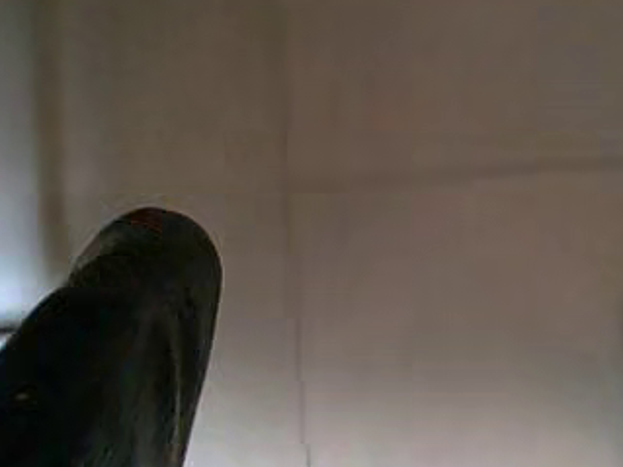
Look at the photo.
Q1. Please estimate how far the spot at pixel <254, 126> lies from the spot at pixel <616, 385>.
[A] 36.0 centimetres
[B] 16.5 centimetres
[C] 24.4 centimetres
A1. A

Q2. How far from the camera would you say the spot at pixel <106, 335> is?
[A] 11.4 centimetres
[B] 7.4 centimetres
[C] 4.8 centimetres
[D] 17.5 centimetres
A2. B

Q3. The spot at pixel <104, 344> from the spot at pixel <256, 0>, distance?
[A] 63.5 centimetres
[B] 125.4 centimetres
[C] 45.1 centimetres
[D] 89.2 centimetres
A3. A

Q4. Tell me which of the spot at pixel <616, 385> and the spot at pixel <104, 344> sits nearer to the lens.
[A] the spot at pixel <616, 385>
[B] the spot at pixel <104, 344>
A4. B

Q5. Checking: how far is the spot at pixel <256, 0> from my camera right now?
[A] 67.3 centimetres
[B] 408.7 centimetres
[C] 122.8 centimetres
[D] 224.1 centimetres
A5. A

